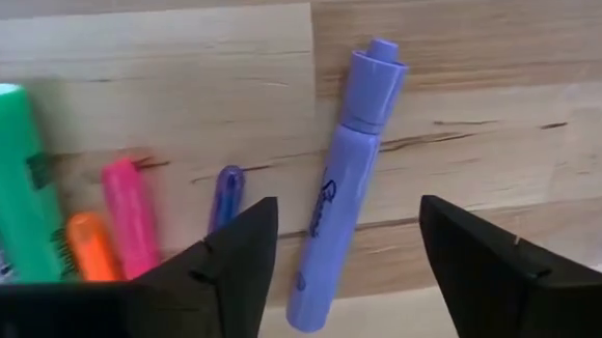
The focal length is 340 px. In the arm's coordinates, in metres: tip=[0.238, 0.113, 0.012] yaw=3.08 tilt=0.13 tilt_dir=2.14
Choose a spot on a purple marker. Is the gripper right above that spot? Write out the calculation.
Purple marker: at (345, 181)
Going straight down, the gripper lands at: (346, 180)
Gap right in the picture ≈ -0.001 m
Gap up in the picture ≈ -0.001 m
Picture right, in the arm's axes = (cos(yaw), sin(yaw)) = (cos(3.08), sin(3.08)) = (-0.998, 0.062)
Picture up, in the arm's axes = (-sin(yaw), cos(yaw)) = (-0.062, -0.998)
Move = gap right × picture right + gap up × picture up = -0.001 × (-0.998, 0.062) + (-0.001) × (-0.062, -0.998) = (0.001, 0.001) m
Goal = tip + move = (0.238, 0.113) + (0.001, 0.001) = (0.239, 0.114) m
Distance to move = √(0.001² + 0.001²) = 0.001 m
Lined up (within 0.02 m)? 0.001 < 0.02, so yes
